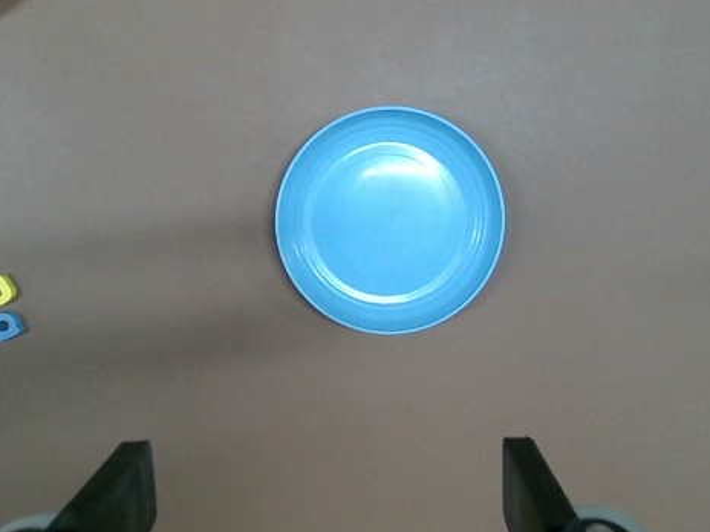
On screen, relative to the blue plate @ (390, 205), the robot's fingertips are lower.
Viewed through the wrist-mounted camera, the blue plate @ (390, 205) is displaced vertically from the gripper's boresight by 4.0 centimetres up.
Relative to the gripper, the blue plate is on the right.
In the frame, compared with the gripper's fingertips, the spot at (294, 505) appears lower.
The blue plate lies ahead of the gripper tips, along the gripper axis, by 37.0 centimetres.
